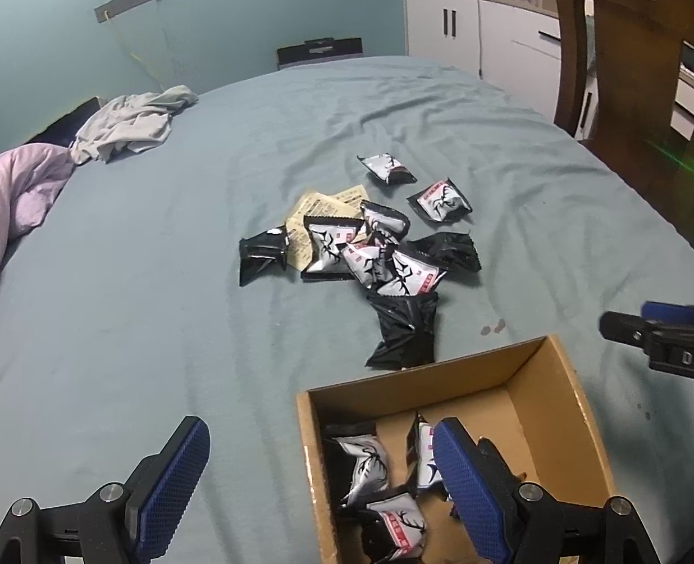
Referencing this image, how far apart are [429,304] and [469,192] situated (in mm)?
202

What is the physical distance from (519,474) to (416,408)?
98mm

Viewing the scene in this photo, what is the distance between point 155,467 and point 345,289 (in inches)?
10.05

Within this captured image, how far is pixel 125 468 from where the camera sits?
0.687 feet

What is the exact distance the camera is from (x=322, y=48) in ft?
4.653

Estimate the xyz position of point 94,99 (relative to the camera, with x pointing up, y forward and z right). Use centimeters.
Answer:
(91.4, 114.2, -113.9)

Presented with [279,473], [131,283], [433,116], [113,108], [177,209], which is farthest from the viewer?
[113,108]

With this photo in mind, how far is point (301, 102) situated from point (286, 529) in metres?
0.700

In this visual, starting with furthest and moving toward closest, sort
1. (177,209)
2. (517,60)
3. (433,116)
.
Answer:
1. (517,60)
2. (433,116)
3. (177,209)

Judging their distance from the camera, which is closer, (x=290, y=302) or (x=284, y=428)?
(x=284, y=428)

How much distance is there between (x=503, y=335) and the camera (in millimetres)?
280

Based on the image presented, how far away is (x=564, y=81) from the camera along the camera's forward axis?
566 mm

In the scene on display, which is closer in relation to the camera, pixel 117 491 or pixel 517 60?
pixel 117 491

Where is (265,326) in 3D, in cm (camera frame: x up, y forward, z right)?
(-3.8, 29.5, -7.1)

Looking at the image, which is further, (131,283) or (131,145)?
(131,145)

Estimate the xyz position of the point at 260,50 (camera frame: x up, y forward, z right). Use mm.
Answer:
(1164, 1407, -392)

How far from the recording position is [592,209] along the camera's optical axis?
393 millimetres

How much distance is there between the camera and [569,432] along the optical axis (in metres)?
0.178

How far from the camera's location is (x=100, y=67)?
1.105m

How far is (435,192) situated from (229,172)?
29.1cm

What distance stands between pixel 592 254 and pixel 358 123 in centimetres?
39.8

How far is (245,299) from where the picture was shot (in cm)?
31.6

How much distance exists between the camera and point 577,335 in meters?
0.275
